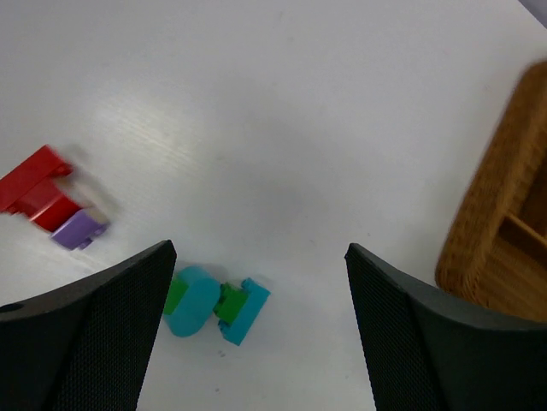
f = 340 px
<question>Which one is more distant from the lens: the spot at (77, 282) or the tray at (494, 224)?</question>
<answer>tray at (494, 224)</answer>
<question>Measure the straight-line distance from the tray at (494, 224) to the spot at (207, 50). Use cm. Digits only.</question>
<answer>39</answer>
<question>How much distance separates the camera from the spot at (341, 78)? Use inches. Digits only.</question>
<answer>16</answer>
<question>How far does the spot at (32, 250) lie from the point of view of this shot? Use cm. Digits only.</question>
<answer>31</answer>
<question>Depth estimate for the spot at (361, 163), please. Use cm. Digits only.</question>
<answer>41</answer>
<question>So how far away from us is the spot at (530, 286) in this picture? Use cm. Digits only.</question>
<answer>49</answer>
